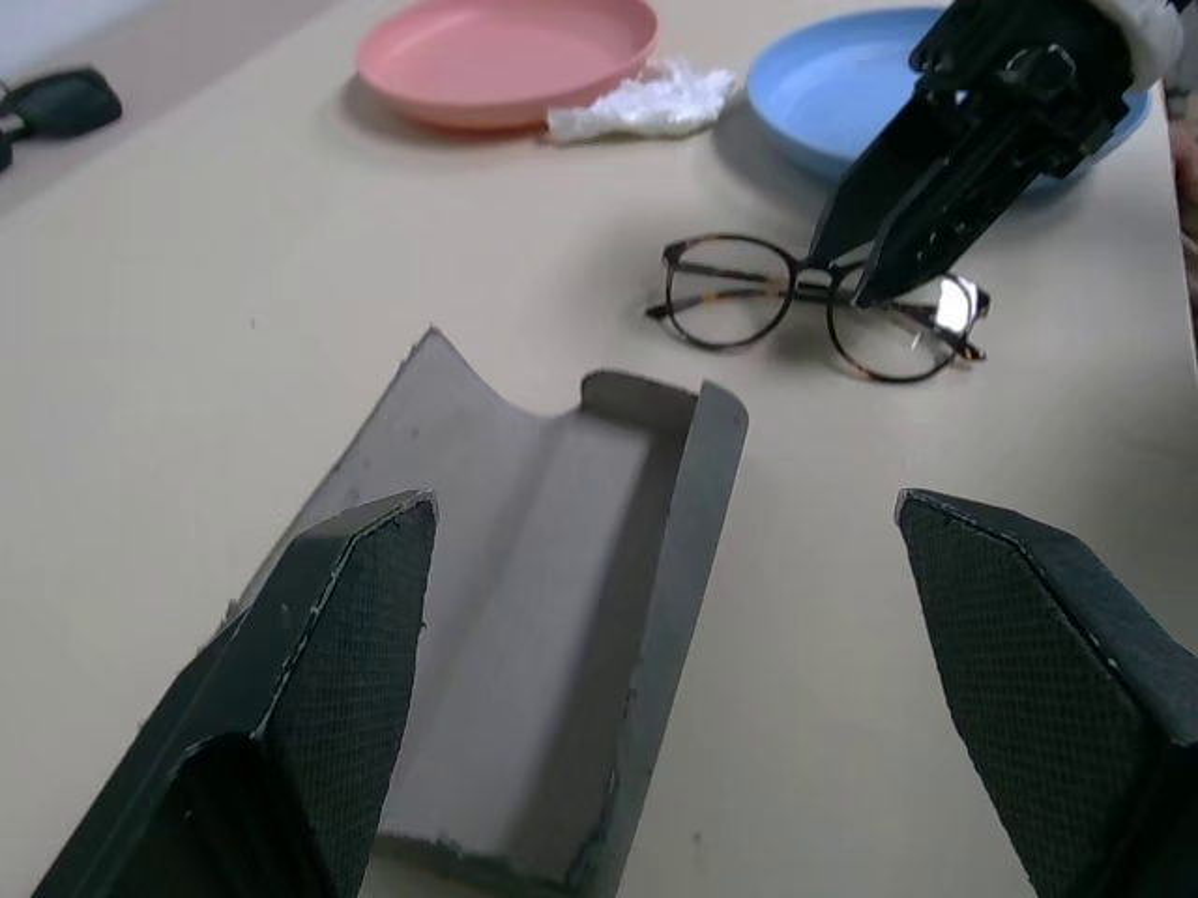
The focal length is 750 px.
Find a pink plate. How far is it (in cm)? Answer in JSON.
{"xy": [459, 64], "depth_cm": 49.3}
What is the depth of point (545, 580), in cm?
22.9
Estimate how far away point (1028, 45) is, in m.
0.22
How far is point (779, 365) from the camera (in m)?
0.28
